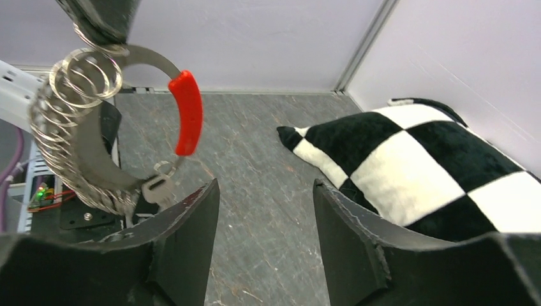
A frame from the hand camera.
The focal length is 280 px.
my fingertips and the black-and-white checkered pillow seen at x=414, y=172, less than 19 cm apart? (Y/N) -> N
